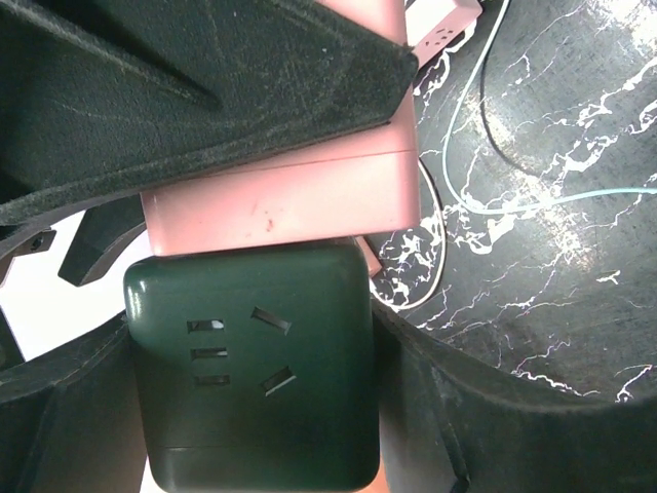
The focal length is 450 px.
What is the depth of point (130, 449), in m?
0.105
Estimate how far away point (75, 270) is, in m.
0.164
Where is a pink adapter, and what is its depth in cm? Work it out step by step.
Position in the image: (335, 189)
Edges: (156, 254), (417, 157)
Apparent size = √((417 - 156)² + (254 - 157)²) = 278 px
Physical size ≈ 6.0 cm
Distance = focal length · physical size / apparent size = 450 · 6.0 / 278 = 9.7 cm
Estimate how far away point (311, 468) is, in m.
0.103
